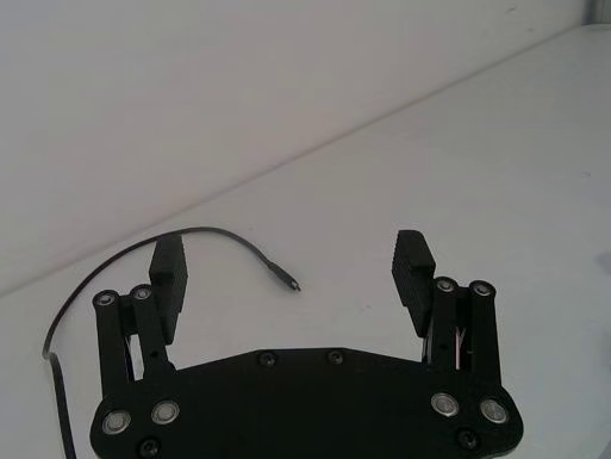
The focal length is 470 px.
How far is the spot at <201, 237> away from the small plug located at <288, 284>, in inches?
about 5.5 inches

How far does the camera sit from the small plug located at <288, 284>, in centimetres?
about 43.2 centimetres

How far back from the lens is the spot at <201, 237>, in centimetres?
about 51.9 centimetres

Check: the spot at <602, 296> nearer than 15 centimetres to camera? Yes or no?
no

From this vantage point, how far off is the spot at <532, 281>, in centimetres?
about 38.9 centimetres

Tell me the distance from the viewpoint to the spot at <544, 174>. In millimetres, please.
about 526 millimetres

